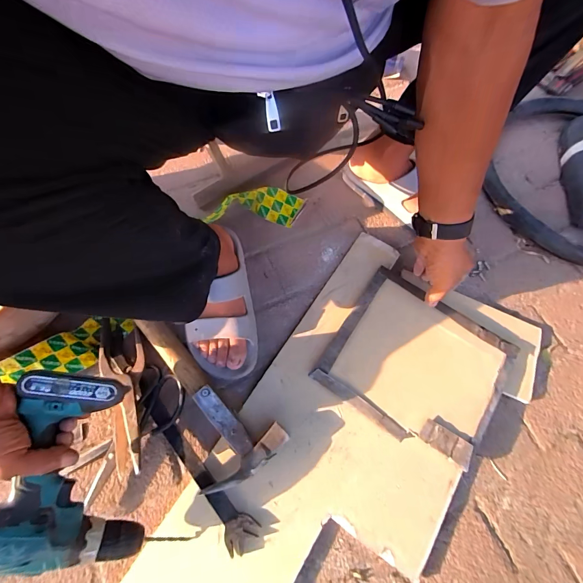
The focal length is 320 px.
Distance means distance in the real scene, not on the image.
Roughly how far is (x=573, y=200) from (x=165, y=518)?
0.922 meters

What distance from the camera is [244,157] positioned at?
2.131ft

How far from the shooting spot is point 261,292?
1.884 ft

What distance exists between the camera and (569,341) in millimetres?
555

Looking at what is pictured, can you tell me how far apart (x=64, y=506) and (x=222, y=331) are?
27.2 cm

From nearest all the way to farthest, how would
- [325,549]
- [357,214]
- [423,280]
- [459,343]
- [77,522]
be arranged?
[77,522] < [325,549] < [459,343] < [423,280] < [357,214]

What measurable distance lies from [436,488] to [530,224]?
1.693 feet

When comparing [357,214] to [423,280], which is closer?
[423,280]

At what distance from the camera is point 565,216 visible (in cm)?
65.7

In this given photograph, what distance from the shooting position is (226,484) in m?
0.419

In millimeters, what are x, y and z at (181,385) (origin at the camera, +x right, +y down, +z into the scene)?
(-168, 143, 482)

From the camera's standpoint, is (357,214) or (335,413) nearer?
(335,413)

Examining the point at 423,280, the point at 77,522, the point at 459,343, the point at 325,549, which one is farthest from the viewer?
the point at 423,280

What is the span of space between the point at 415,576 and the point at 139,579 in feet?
1.194

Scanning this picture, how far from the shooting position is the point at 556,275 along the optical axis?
60.8 centimetres

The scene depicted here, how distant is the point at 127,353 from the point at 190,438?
171 mm

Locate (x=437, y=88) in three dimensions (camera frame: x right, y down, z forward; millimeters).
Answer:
(143, -199, 310)

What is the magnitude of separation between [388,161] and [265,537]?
0.612 metres

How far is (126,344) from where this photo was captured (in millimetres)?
522

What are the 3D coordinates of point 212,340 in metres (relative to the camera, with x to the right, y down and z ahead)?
(-0.125, 0.077, 0.497)

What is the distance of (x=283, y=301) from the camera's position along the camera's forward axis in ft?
1.867

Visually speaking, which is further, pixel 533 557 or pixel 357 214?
pixel 357 214

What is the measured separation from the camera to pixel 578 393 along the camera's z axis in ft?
1.711
